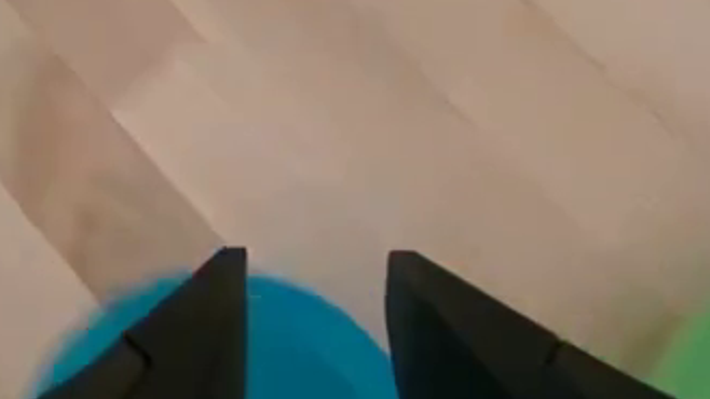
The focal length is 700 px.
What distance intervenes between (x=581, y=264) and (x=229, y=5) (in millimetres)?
153

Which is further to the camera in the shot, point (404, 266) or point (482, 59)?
point (482, 59)

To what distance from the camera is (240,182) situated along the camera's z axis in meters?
0.247

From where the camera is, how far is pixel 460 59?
25.5 cm

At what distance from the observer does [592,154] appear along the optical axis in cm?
25.1

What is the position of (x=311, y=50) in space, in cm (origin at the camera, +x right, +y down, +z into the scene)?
(-1.6, -5.4, 25.6)

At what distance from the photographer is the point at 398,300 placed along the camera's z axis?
0.101m

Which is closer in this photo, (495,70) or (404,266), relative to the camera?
(404,266)

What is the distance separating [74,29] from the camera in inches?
10.07

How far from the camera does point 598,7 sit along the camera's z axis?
259 millimetres

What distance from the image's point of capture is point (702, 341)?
0.779 ft

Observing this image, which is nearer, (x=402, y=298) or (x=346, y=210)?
(x=402, y=298)

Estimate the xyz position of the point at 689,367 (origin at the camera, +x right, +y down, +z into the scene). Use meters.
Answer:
(0.103, 0.052, 0.237)

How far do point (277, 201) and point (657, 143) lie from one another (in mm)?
130

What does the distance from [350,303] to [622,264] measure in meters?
0.089

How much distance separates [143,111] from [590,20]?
0.535 feet

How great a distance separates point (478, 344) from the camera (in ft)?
0.257

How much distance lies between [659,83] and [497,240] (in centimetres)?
7.8

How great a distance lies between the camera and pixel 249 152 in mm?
249

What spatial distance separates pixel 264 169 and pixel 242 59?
0.139ft

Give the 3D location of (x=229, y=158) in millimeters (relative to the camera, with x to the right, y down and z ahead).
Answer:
(-45, -15, 248)
